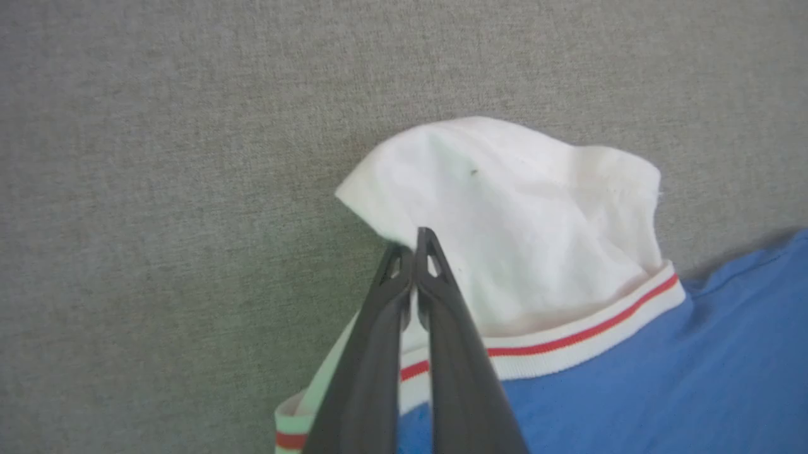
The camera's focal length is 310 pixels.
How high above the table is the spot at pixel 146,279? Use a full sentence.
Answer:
The spot at pixel 146,279 is 0.0 in above the table.
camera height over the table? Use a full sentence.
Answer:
The camera is 4.5 in above the table.
